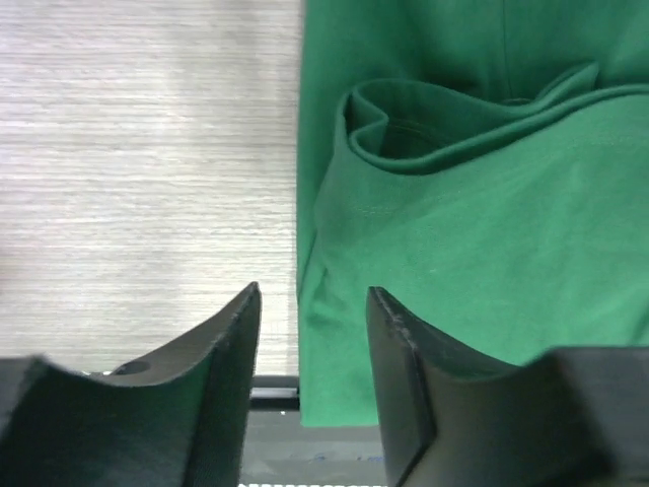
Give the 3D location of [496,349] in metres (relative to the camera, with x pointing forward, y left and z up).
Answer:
(0.243, -0.105, -0.064)

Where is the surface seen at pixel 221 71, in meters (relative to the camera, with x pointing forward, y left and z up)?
(0.169, 0.044, 0.074)

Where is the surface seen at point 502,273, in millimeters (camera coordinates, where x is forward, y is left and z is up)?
(215, -96, -15)

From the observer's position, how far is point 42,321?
0.802ft

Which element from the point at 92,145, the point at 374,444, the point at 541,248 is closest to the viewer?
the point at 92,145

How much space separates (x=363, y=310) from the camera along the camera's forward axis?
0.226 metres

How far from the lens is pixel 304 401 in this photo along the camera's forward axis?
0.833ft

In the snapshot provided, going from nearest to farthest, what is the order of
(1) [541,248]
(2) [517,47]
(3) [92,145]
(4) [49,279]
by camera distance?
1. (2) [517,47]
2. (3) [92,145]
3. (1) [541,248]
4. (4) [49,279]

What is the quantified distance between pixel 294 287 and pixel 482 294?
0.106 meters

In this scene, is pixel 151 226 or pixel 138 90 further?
pixel 151 226

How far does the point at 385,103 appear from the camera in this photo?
0.540ft

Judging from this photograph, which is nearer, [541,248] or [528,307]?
[541,248]

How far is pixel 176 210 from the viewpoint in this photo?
20.5cm

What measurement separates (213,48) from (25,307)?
0.195 meters

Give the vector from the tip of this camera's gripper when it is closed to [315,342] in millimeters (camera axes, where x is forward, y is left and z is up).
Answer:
(88, 2, -39)

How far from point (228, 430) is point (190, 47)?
0.148m

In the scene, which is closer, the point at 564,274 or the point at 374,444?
the point at 564,274

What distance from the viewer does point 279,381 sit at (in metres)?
0.278

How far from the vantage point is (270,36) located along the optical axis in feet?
0.532

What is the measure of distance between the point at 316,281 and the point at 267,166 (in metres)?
0.067

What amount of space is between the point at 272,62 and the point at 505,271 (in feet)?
0.518

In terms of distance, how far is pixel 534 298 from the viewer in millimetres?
226

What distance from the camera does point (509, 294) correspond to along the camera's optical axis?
223 mm

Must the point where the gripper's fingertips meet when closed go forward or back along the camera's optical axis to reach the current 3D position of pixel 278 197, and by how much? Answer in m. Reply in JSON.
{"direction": "forward", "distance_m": 0.052}

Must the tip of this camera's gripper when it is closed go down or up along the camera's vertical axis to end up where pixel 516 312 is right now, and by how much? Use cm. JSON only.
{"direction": "down", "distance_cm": 2.1}

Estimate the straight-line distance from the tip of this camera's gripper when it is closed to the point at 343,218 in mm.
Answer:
41

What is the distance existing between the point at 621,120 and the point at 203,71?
17.7 cm
